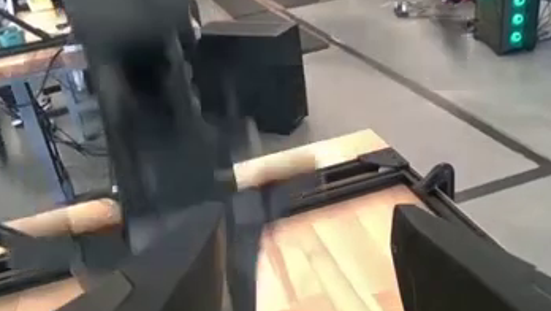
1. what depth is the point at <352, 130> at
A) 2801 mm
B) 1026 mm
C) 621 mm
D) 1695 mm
A
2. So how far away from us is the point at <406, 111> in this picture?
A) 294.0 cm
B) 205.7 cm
A
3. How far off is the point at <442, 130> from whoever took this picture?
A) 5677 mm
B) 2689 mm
B
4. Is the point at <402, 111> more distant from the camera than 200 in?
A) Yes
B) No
B
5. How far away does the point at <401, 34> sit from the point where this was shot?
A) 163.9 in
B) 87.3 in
A
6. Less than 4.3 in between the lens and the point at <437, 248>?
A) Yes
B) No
A
